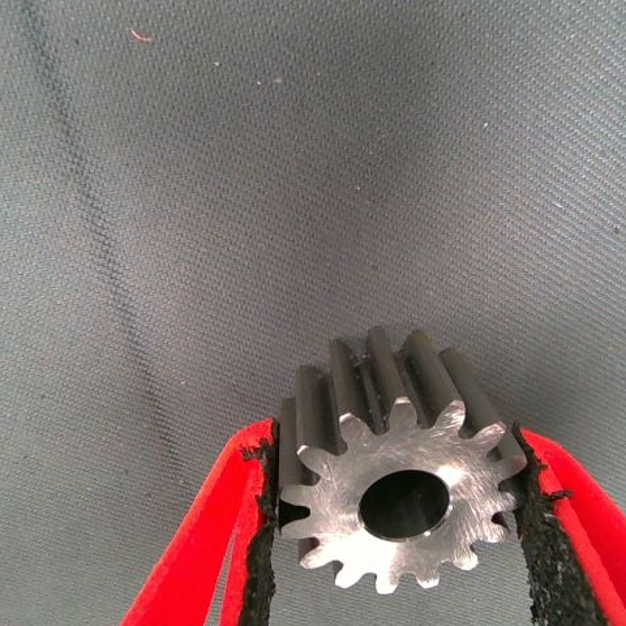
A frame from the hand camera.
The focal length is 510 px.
The span of the small gear from edge to edge is 3.9 centimeters.
The small gear has a depth from the camera of 8.9 centimeters.
